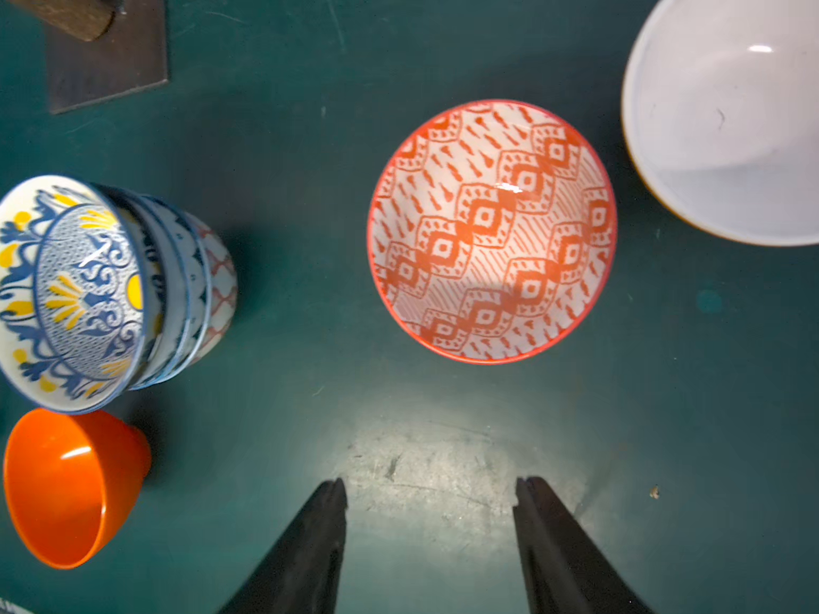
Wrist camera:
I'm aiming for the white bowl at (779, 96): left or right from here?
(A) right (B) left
(A)
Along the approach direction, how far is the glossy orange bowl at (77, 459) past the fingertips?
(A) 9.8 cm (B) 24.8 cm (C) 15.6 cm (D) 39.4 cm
(C)
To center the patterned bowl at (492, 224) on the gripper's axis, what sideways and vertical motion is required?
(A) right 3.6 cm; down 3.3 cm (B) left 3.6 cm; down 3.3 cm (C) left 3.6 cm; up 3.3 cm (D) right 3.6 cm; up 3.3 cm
(D)
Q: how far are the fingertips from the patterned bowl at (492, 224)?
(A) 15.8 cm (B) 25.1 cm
(A)
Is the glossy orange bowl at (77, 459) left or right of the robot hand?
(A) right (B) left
(B)
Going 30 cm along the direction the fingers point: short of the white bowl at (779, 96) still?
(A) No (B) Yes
(A)
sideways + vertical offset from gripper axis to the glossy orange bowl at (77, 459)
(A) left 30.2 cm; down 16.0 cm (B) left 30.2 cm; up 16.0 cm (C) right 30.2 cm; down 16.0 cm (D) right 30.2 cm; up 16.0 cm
(A)
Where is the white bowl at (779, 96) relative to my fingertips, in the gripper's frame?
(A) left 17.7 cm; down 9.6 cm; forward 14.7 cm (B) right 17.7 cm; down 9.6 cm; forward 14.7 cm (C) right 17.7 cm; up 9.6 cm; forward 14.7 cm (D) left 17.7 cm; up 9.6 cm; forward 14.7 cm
(C)
